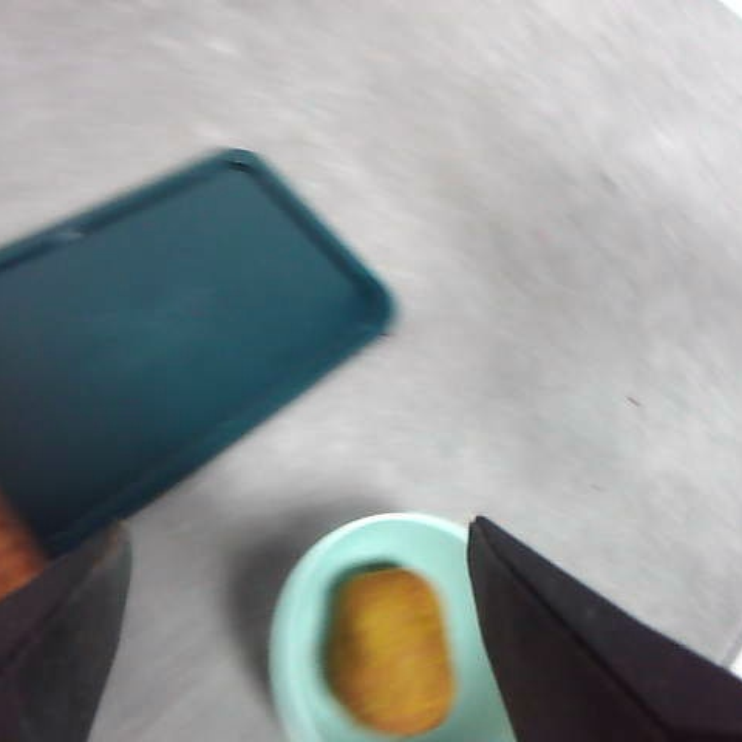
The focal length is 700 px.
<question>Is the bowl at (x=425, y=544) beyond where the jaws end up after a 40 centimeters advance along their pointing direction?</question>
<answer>no</answer>
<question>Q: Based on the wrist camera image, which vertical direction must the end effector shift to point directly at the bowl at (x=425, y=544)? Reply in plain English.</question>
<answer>That's a move down.</answer>
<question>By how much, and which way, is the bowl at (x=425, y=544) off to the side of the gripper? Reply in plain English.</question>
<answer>Probably 5.8 centimeters to the right.</answer>
